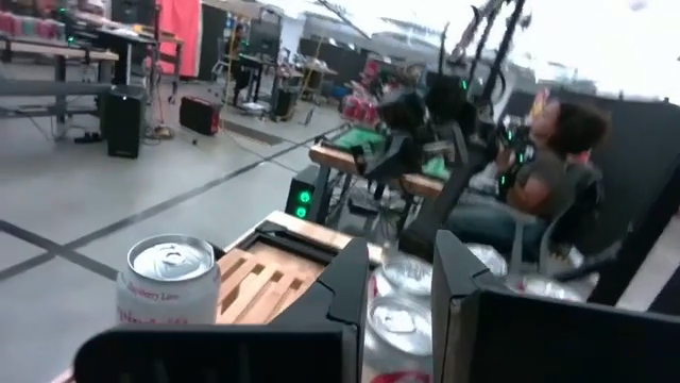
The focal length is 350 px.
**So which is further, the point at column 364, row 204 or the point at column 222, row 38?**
Between the point at column 364, row 204 and the point at column 222, row 38, the one lying at greater depth is the point at column 222, row 38.

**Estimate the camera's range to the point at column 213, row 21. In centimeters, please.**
The point at column 213, row 21 appears at a camera distance of 544 centimetres.

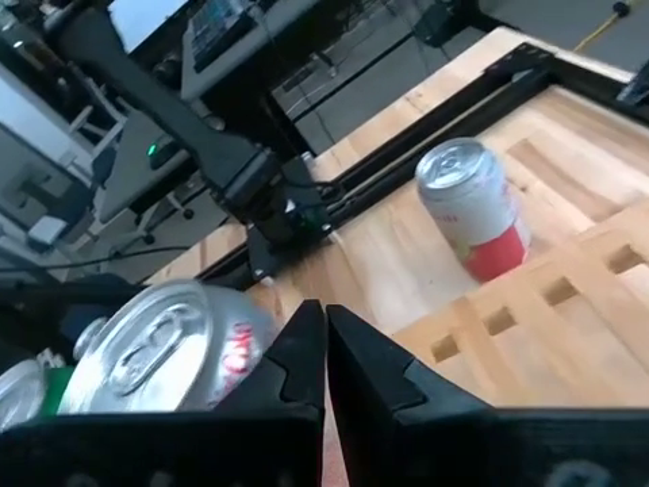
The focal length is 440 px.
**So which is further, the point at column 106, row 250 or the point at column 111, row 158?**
Between the point at column 106, row 250 and the point at column 111, row 158, the one lying at greater depth is the point at column 106, row 250.

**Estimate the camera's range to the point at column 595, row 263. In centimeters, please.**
The point at column 595, row 263 appears at a camera distance of 19 centimetres.

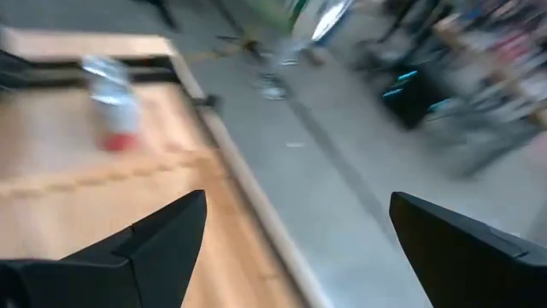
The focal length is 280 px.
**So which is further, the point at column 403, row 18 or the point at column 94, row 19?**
Between the point at column 403, row 18 and the point at column 94, row 19, the one lying at greater depth is the point at column 403, row 18.

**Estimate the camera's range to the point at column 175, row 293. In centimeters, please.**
The point at column 175, row 293 appears at a camera distance of 8 centimetres.

